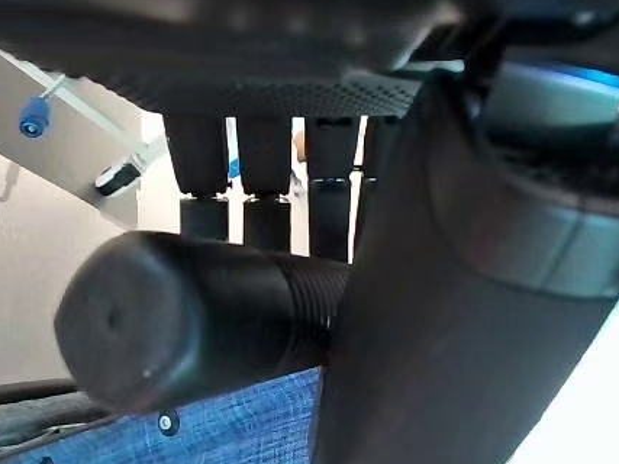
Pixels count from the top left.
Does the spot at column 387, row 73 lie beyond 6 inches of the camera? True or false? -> False.
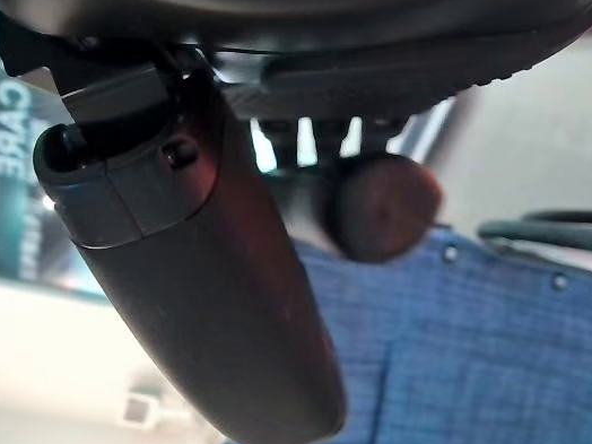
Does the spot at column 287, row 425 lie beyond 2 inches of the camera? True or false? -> True.
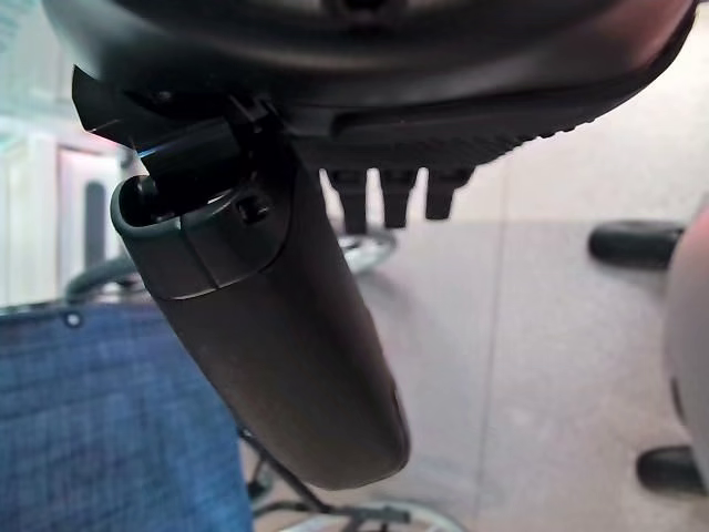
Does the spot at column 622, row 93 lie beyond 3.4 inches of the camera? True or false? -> False.
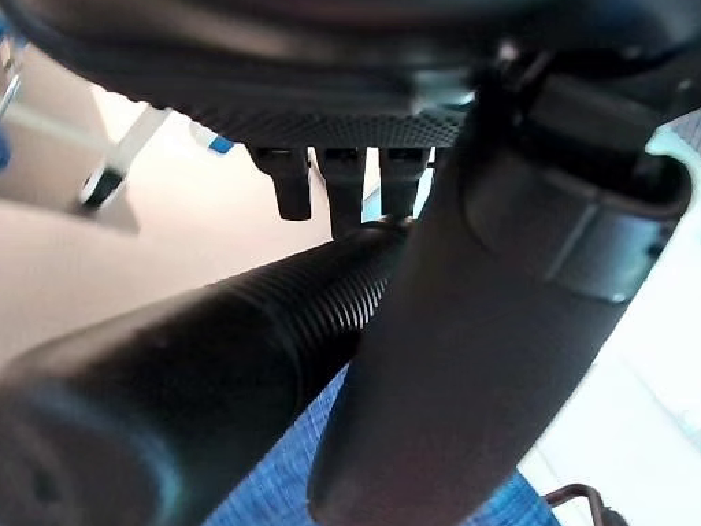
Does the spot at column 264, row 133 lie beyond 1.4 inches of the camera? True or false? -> True.
